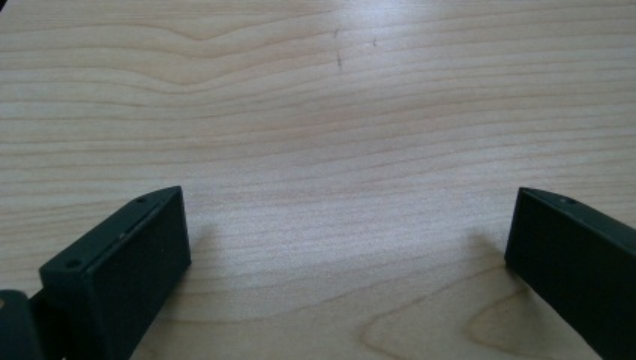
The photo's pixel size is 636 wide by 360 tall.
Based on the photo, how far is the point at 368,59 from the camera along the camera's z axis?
0.135 meters

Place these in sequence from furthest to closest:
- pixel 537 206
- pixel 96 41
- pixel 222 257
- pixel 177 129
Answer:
pixel 96 41 > pixel 177 129 > pixel 222 257 > pixel 537 206

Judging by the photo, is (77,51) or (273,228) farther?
(77,51)

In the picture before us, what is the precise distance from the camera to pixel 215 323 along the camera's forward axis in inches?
3.62

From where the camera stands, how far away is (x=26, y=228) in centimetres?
10.4

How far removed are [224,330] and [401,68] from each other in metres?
0.115

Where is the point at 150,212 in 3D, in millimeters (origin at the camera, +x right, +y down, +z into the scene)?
(-37, 7, 71)

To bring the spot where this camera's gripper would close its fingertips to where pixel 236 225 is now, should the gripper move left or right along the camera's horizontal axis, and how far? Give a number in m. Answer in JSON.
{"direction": "left", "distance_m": 0.036}

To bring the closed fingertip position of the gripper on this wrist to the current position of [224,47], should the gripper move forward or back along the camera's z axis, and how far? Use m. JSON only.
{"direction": "forward", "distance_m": 0.025}

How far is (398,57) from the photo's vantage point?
0.136m

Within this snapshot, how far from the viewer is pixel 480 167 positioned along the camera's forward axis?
0.372 ft

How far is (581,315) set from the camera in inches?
2.61

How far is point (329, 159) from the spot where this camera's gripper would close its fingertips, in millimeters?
16

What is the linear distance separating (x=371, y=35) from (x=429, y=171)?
0.068 m

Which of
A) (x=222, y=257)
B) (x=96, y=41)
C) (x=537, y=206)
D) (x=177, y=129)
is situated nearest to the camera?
(x=537, y=206)

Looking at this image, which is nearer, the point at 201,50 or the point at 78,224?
the point at 78,224

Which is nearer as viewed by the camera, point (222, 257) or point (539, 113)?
point (222, 257)

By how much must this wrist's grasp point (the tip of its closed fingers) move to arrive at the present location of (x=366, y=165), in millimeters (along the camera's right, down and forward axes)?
(7, -12, 0)

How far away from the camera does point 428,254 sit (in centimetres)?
10.0

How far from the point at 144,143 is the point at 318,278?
79 millimetres

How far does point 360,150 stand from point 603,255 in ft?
0.236

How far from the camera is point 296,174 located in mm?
112

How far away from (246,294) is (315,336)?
2.3cm

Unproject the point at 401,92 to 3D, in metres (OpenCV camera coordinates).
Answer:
(0.033, -0.035, 0.128)

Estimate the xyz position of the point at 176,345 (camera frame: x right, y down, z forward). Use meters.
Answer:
(-0.039, 0.046, 0.089)

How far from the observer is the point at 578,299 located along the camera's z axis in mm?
67

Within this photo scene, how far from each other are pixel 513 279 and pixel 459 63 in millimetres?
87
